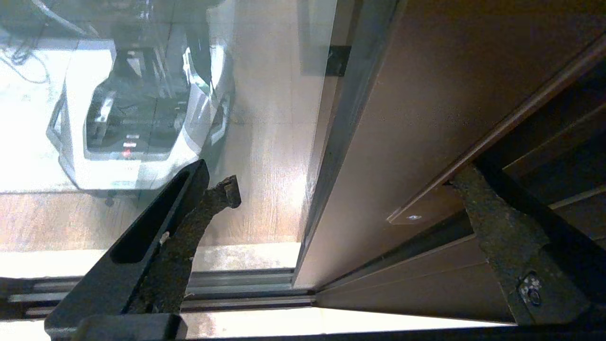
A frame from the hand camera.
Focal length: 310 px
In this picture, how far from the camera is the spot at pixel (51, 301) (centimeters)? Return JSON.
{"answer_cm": 94.9}
